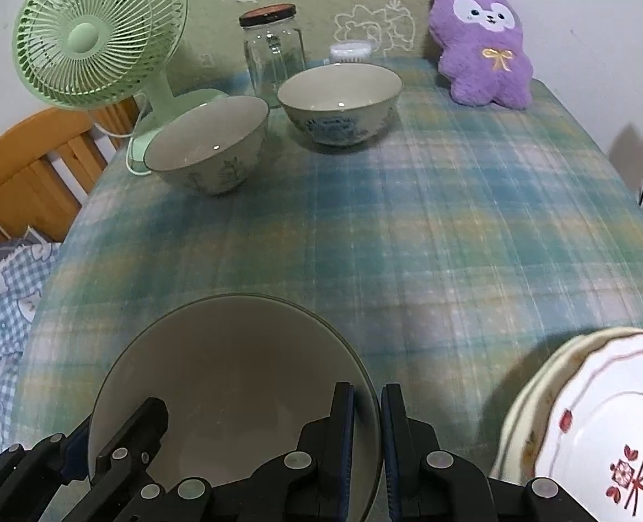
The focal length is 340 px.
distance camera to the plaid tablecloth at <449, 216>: 27.3cm
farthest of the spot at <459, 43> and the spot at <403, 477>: the spot at <459, 43>
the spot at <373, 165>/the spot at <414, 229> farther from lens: the spot at <373, 165>
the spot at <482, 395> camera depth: 18.3cm
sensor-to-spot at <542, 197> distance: 27.7cm
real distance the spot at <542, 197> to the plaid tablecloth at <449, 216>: 10.8cm
